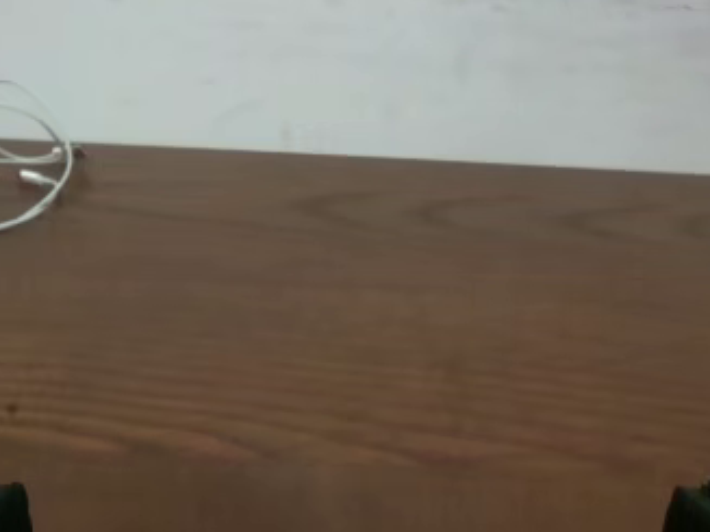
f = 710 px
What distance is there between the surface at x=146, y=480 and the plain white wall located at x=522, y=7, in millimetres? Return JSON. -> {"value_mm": 444}
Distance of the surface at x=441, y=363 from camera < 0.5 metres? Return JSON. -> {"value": true}
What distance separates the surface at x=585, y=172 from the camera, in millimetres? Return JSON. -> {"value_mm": 609}
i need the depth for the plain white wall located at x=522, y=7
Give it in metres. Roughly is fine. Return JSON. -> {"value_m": 0.55}
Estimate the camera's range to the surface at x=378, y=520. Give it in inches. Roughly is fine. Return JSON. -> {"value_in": 11}
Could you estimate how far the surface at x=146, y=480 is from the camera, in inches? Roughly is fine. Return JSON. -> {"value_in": 12}
